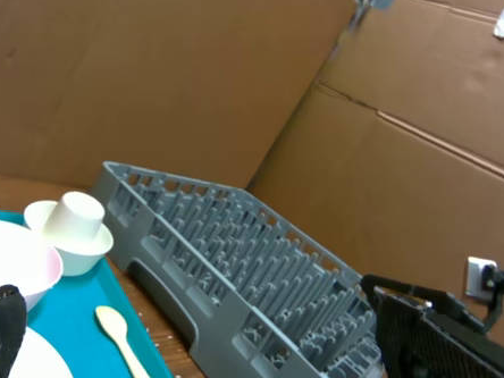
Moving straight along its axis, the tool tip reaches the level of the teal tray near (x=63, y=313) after 22.4 centimetres.
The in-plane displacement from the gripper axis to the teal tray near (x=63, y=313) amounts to 15.3 centimetres to the left and 24.3 centimetres down.
